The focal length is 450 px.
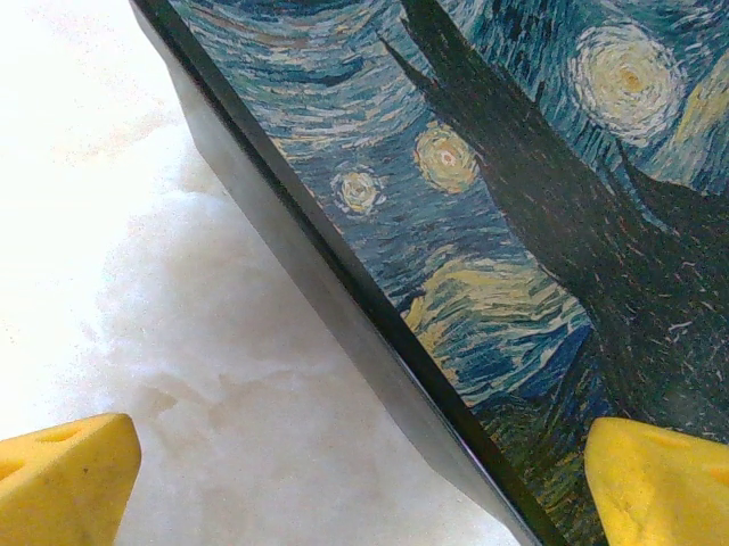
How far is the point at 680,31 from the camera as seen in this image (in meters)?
0.121

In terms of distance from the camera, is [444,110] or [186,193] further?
[186,193]

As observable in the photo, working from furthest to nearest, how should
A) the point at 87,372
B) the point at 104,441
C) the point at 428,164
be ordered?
1. the point at 87,372
2. the point at 428,164
3. the point at 104,441

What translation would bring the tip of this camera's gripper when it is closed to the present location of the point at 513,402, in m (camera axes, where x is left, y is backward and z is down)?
(-0.034, -0.007, -0.006)

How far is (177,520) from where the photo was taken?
153mm

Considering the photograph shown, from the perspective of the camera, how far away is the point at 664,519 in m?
0.071

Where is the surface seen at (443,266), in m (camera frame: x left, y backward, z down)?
(-0.020, -0.101, -0.002)

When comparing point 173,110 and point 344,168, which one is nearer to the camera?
point 344,168

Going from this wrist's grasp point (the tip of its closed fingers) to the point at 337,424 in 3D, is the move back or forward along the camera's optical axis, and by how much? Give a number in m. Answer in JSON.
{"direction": "forward", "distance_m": 0.073}

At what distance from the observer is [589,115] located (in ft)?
0.369

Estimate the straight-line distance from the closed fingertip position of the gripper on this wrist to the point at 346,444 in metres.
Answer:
0.079

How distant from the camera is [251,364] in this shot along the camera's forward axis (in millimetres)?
164

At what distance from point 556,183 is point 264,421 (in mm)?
124

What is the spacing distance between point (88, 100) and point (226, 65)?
0.096 meters

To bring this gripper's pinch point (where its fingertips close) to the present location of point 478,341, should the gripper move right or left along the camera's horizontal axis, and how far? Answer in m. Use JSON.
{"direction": "right", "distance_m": 0.027}

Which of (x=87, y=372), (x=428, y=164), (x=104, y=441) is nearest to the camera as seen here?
(x=104, y=441)

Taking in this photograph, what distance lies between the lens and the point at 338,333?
0.153 metres

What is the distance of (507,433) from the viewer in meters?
0.098

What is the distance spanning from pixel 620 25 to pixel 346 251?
97 mm

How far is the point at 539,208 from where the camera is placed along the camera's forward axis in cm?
10.8

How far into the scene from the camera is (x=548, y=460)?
9.7cm

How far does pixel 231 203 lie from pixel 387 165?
0.087m

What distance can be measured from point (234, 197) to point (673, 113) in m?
0.138

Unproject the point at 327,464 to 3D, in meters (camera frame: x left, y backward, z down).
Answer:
(0.011, -0.165, 0.069)

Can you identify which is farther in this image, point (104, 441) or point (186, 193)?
point (186, 193)

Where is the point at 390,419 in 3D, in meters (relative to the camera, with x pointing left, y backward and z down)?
(-0.013, -0.171, 0.054)

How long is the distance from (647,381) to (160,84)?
188 millimetres
